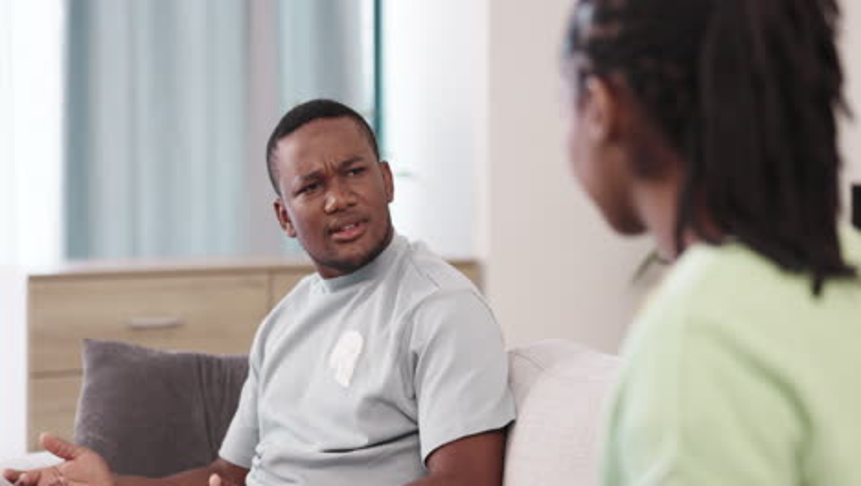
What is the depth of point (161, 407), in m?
2.627
